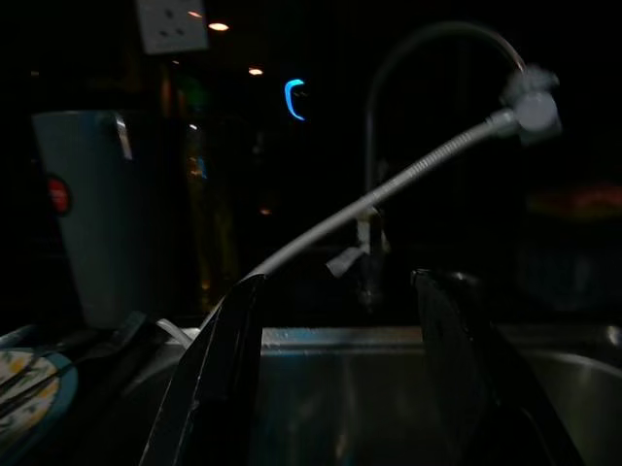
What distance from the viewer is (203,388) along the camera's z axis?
0.07 meters

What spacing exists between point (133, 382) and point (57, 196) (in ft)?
0.70

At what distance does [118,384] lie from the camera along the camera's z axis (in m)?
0.38

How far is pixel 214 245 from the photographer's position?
1.536 ft

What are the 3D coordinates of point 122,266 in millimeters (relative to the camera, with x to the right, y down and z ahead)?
(-213, 42, 436)

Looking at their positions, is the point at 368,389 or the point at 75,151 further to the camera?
the point at 368,389

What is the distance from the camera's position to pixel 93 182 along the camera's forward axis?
0.40 meters

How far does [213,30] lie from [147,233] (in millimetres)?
262

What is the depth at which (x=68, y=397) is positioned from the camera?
0.989ft

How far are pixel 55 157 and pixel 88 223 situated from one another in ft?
0.24

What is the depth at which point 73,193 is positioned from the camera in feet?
1.34

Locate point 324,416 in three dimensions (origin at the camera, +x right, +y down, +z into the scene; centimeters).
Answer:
(1.3, 22.3, 46.6)

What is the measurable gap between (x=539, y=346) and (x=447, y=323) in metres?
0.42

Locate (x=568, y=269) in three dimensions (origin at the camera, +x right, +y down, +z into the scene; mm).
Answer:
(291, 46, 447)

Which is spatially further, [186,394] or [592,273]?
[592,273]

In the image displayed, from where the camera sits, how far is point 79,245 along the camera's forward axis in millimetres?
429

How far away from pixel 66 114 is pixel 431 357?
42.2 centimetres

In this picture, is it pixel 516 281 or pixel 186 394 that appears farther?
pixel 516 281

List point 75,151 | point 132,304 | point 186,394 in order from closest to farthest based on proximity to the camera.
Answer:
point 186,394 < point 75,151 < point 132,304

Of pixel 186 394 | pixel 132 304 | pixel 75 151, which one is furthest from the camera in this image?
pixel 132 304

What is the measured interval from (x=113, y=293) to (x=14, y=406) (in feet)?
0.50

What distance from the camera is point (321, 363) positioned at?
453 mm

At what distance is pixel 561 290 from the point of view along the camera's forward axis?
45.3 cm
